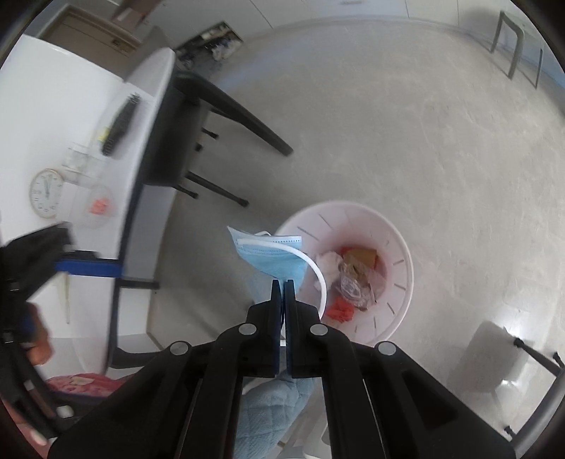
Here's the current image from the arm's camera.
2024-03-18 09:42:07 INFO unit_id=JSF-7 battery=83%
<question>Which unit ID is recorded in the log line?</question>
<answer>JSF-7</answer>
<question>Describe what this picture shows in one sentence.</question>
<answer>A black gripper holds a light blue face mask over a round white bin with rubbish in it, on a grey floor beside a white table.</answer>
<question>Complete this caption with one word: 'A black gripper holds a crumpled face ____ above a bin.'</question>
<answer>mask</answer>
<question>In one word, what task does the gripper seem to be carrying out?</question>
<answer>Cleaning</answer>
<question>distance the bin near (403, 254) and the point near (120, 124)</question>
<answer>around 22.4 inches</answer>
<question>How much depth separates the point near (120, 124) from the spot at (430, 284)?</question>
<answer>around 14.3 inches</answer>
